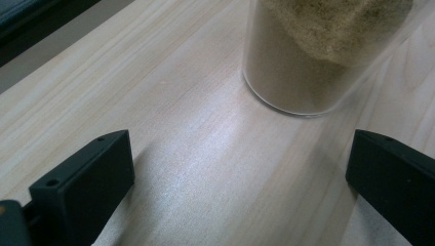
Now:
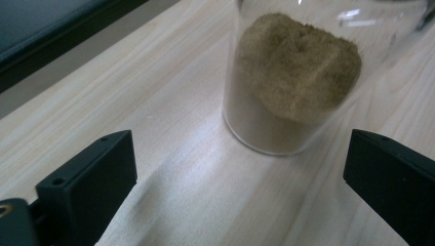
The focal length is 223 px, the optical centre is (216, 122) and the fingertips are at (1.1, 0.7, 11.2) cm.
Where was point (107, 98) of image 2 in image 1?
[116, 65]
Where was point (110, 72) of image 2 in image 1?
[118, 38]
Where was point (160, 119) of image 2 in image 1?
[174, 84]
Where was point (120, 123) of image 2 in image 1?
[131, 89]
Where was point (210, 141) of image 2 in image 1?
[231, 105]
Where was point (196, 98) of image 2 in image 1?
[212, 61]
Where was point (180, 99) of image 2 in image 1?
[194, 63]
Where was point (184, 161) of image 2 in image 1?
[203, 126]
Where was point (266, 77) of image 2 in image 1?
[297, 18]
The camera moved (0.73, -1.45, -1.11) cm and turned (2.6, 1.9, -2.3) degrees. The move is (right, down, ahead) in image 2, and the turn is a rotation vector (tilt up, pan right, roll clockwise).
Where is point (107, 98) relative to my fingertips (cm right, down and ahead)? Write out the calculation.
In image 1: (116, 65)
Lens distortion: small
Without the rotation = (116, 65) rotated by (-2.6, -1.9, 2.3) degrees = (110, 71)
Shift in y = 71 − 98 = -27 px
Pixels from centre = 71 − 122 = -51 px
Depth = (focal length × move down − pixels from centre × move ahead) / shift = (223 × (-1.45) − (-51) × (-1.11)) / (-27) = (-323.35 − 56.61) / (-27) = -379.96 / (-27) = 14.1 cm
Right of the camera = (x − centre x) × depth / focal length = (107 − 216) × 14.1 / 223 = -6.9 cm
Down from the camera = (y − centre y) × depth / focal length = (98 − 122) × 14.1 / 223 = -1.5 cm
From the fingertips = (right, down, depth) − fingertips = (-6.9, -1.5, 14.1) − (1.1, 0.7, 11.2) = (-8.0, -2.2, 2.9) cm
Would the fingertips close on that exact spot? no
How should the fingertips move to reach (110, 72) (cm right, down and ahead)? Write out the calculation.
In image 1: (118, 38)
Lens distortion: small
Without the rotation = (118, 38) rotated by (-2.6, -1.9, 2.3) degrees = (114, 44)
Shift in y = 44 − 72 = -28 px
Pixels from centre = 44 − 122 = -78 px
Depth = (focal length × move down − pixels from centre × move ahead) / shift = (223 × (-1.45) − (-78) × (-1.11)) / (-28) = (-323.35 − 86.58) / (-28) = -409.93 / (-28) = 14.6 cm
Right of the camera = (x − centre x) × depth / focal length = (110 − 216) × 14.6 / 223 = -6.9 cm
Down from the camera = (y − centre y) × depth / focal length = (72 − 122) × 14.6 / 223 = -3.3 cm
From the fingertips = (right, down, depth) − fingertips = (-6.9, -3.3, 14.6) − (1.1, 0.7, 11.2) = (-8.0, -4.0, 3.4) cm
Would the fingertips close on that exact spot? no
